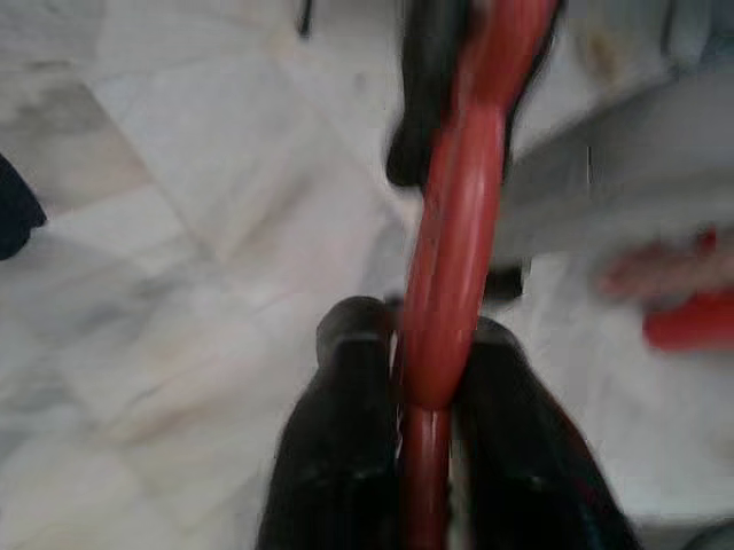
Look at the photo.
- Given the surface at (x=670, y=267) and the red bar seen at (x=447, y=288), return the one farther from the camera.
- The surface at (x=670, y=267)
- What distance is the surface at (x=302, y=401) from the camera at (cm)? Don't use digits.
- Seven centimetres
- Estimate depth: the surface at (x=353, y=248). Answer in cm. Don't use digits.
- Eighty-five centimetres
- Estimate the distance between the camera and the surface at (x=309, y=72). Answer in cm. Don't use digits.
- Ninety-three centimetres
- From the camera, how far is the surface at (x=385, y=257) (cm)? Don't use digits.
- Eighty-five centimetres
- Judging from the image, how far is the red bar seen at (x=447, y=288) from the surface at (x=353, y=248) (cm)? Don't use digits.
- Seventy-eight centimetres
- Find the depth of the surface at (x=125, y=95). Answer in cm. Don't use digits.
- Eighty-seven centimetres
